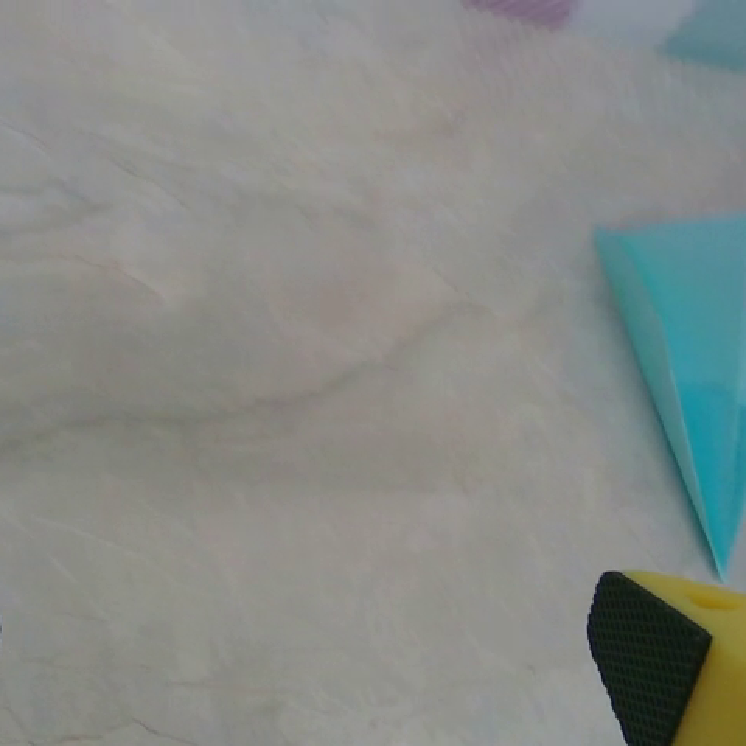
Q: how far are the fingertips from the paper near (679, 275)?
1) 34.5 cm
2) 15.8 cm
1
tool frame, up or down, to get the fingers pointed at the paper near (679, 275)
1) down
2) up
1
